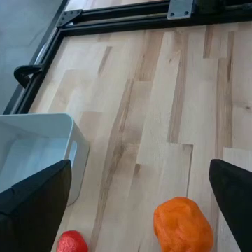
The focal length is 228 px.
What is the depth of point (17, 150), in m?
0.46
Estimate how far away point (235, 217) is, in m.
0.09
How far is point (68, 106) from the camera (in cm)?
48.0
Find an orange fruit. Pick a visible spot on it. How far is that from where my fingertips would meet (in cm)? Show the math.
Where the fingertips would meet: at (142, 167), depth ≈ 11.0 cm
Orange fruit: at (182, 224), depth ≈ 25.6 cm
Ahead = object depth - fingertip depth = 25.6 - 11.0 = 14.6 cm
Right of the fingertips ≈ 5.9 cm
Down from the fingertips ≈ 9.0 cm
Distance = sqrt(ahead^2 + right^2 + down^2) = sqrt(14.6^2 + 5.9^2 + 9.0^2) = 18.1 cm
